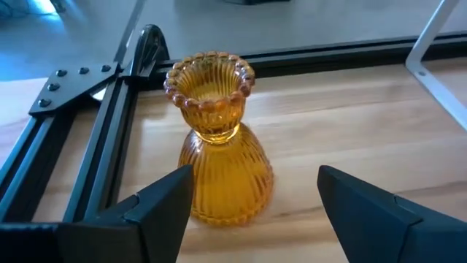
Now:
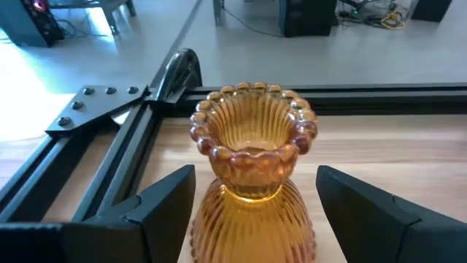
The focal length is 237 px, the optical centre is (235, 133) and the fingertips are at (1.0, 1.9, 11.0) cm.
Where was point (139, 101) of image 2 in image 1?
[113, 78]
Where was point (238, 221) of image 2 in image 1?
[210, 159]
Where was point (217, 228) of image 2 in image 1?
[196, 168]
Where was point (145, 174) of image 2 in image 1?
[130, 142]
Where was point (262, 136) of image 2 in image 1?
[219, 92]
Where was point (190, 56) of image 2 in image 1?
[155, 32]
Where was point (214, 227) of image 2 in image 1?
[193, 169]
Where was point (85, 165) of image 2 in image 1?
[73, 141]
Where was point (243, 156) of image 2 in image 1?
[206, 102]
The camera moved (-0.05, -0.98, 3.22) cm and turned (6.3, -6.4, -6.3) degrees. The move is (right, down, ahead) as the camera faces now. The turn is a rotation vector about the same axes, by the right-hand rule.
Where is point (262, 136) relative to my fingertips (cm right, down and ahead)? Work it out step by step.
In image 1: (219, 92)
Lens distortion: small
With the camera's turn undone = (219, 92) rotated by (-6.3, 6.4, 6.3) degrees = (249, 118)
Shift in y = 118 - 136 = -18 px
Pixels from centre = 118 - 133 = -15 px
Depth = (focal length · move down - pixels from centre · move ahead) / shift = (237 · (-0.98) - (-15) · 3.22) / (-18) = (-232.26 - (-48.3)) / (-18) = -183.96 / (-18) = 10.2 cm
Right of the camera = (x - centre x) · depth / focal length = (262 - 235) · 10.2 / 237 = 1.2 cm
Down from the camera = (y - centre y) · depth / focal length = (136 - 133) · 10.2 / 237 = 0.1 cm
Offset = (right, down, depth) - fingertips = (1.2, 0.1, 10.2) - (1.0, 1.9, 11.0) = (0.2, -1.8, -0.8) cm
Is that point where the fingertips would close? no
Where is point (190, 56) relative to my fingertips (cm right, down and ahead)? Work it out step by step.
In image 1: (155, 32)
Lens distortion: small
With the camera's turn undone = (155, 32) rotated by (-6.3, 6.4, 6.3) degrees = (195, 58)
Shift in x = 195 - 190 = 5 px, too small to triangulate
Estimated depth ≈ 23.0 cm
Right of the camera = (x - centre x) · depth / focal length = (190 - 235) · 23.0 / 237 = -4.4 cm
Down from the camera = (y - centre y) · depth / focal length = (56 - 133) · 23.0 / 237 = -7.5 cm
Offset = (right, down, depth) - fingertips = (-4.4, -7.5, 23.0) - (1.0, 1.9, 11.0) = (-5.4, -9.4, 12.0) cm
Is that point where the fingertips would close? no
